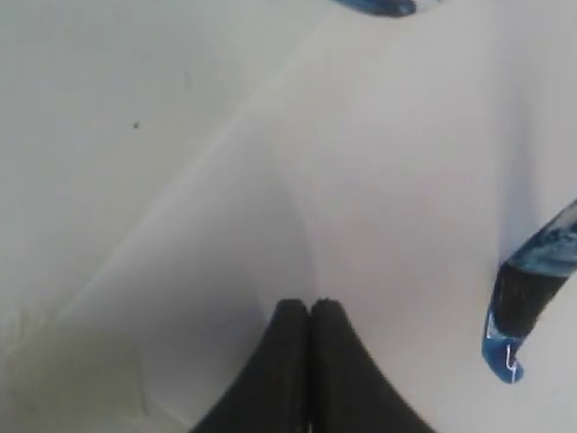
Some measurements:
what is distance between the small wet blue dab @ x=505, y=369 and the spot at x=410, y=148
A rough figure will do. Use a full sentence.
The estimated distance from the spot at x=410, y=148 to the small wet blue dab @ x=505, y=369 is 70 millimeters.
Find how much deeper the spot at x=412, y=75 is than the spot at x=283, y=432 in this image. A rough figure will do. Use a full sentence.
Depth-wise, the spot at x=412, y=75 exceeds the spot at x=283, y=432 by 62 millimeters.
Measure the spot at x=34, y=341 to the spot at x=269, y=10, straight line. A rough figure will do. Use a full sentence.
The distance separating the spot at x=34, y=341 and the spot at x=269, y=10 is roughly 71 millimeters.
Need depth of the spot at x=34, y=341 from the camera. A rough figure will do. Use a full sentence.
From the lens, the spot at x=34, y=341 is about 93 millimeters away.
How much further from the lens than the spot at x=405, y=134 is the small wet blue dab @ x=505, y=369? A rough figure will do. Use a full sentence.
Along the viewing axis, the small wet blue dab @ x=505, y=369 lies beyond the spot at x=405, y=134 by 27 millimeters.
Looking at this photo, is the spot at x=410, y=148 or the spot at x=269, y=10 farther from where the picture was taken? Use a full sentence.
For the spot at x=410, y=148 versus the spot at x=269, y=10, the deeper object is the spot at x=410, y=148.
Work out how far the spot at x=515, y=270 is from the camera's viewpoint. A rough figure will do. Use a full sentence.
Relative to the camera, the spot at x=515, y=270 sits at a depth of 156 millimeters.
